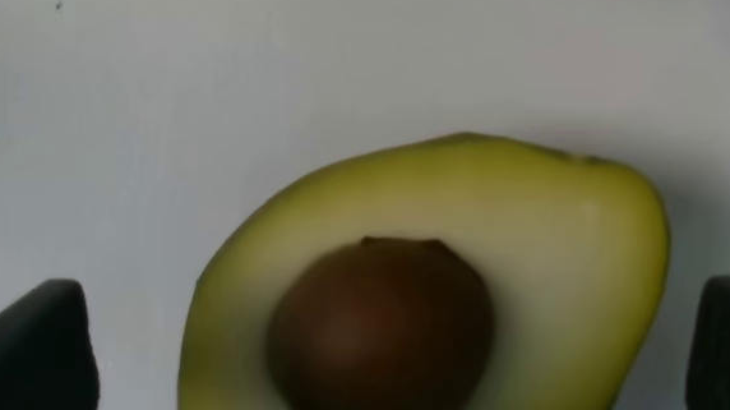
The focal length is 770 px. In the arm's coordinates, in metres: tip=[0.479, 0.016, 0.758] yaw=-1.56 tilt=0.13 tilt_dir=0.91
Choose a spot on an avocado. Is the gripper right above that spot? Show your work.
Avocado: at (463, 233)
Spot straight below the gripper: (388, 302)
Gap right in the picture ≈ 0.012 m
Gap up in the picture ≈ 0.005 m
Picture right, in the arm's axes = (cos(yaw), sin(yaw)) = (cos(-1.56), sin(-1.56)) = (0.011, -1.000)
Picture up, in the arm's axes = (-sin(yaw), cos(yaw)) = (1.000, 0.011)
Move = gap right × picture right + gap up × picture up = 0.012 × (0.011, -1.000) + 0.005 × (1.000, 0.011) = (0.005, -0.012) m
Target = tip + move = (0.479, 0.016) + (0.005, -0.012) = (0.484, 0.004) m
Distance to move = √(0.005² + (-0.012)²) = 0.013 m
Lined up (within 0.02 m)? 0.013 < 0.02, so yes
